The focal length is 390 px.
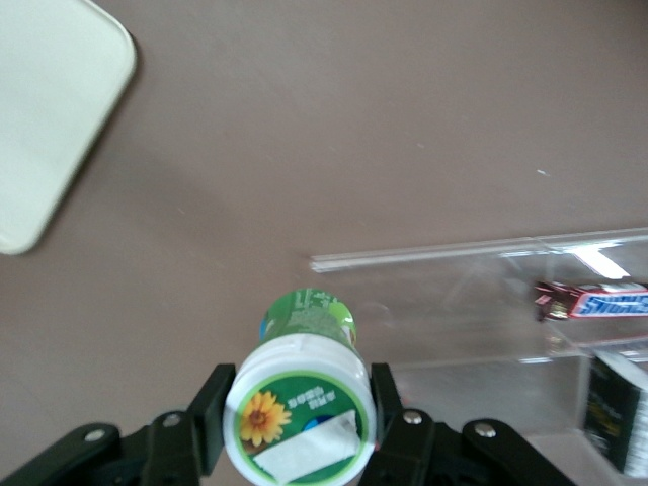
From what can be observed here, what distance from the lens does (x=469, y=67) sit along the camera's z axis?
0.368 m

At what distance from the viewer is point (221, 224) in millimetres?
405

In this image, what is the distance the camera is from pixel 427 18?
36.1 cm

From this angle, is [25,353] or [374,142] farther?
[25,353]

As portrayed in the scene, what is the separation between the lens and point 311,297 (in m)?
0.200

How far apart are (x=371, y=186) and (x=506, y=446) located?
1.046 ft

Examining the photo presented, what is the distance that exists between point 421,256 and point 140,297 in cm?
30.6

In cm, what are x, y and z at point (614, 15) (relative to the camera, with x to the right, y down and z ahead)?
(26.3, -21.0, 35.7)

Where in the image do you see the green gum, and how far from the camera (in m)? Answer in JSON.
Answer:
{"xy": [300, 407], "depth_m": 0.131}

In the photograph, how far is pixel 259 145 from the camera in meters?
0.388

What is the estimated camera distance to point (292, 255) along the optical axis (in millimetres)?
410

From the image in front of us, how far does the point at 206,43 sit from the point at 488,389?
0.465m

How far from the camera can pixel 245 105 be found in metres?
0.381

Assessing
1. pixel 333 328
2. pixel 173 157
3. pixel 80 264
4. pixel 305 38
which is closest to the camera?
pixel 333 328

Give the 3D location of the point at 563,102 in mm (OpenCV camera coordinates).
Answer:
(226, -136, 372)

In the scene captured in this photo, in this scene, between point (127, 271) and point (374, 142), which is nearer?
point (374, 142)

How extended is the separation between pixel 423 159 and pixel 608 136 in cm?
18.0

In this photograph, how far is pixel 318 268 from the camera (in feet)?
1.350
